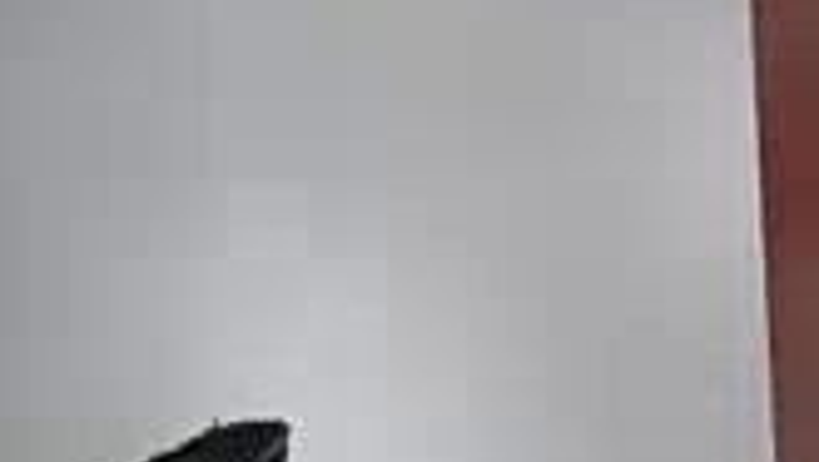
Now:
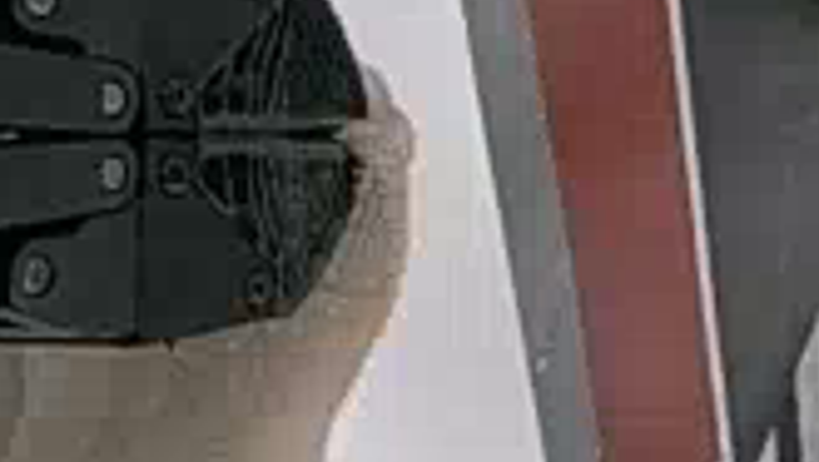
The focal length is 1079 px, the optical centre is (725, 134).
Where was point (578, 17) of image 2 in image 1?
[775, 93]
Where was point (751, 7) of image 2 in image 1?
out of view
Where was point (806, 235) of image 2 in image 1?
out of view
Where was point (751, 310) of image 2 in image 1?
out of view
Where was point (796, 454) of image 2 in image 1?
out of view
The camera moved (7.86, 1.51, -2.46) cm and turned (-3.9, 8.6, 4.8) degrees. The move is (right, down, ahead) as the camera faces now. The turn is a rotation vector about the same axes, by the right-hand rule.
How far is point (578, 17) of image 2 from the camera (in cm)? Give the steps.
In image 1: (775, 93)
Lens distortion: small
Corrected for the turn = (775, 93) rotated by (3.9, -8.6, -4.8) degrees = (606, 21)
Parallax in x = 606 - 578 = 28 px
Pixels from centre = 606 - 725 = -119 px
Depth = (focal length * move right - pixels from centre * move ahead) / parallax = (1079 * 7.86 - (-119) * (-2.46)) / 28 = (8480.94 - 292.74) / 28 = 8188.2 / 28 = 292.4 cm
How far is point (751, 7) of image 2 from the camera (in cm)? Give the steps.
In image 1: out of view, so can't triangulate
Depth ≈ 402.9 cm
